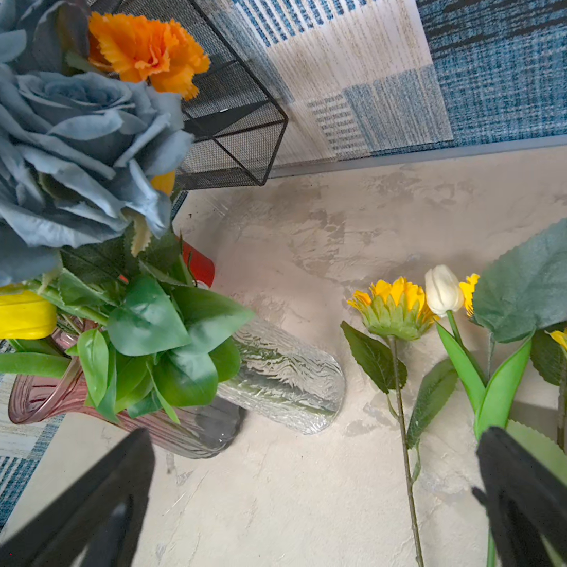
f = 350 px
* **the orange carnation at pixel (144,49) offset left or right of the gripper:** 10 centimetres left.
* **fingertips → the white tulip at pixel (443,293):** 25 centimetres.
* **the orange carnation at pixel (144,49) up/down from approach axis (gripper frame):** 10 centimetres up.
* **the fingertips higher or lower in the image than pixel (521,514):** Higher.
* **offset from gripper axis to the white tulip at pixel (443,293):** 11 centimetres right; 8 centimetres down.
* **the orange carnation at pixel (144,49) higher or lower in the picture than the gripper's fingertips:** Higher.
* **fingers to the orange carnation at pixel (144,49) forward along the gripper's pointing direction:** 16 centimetres.
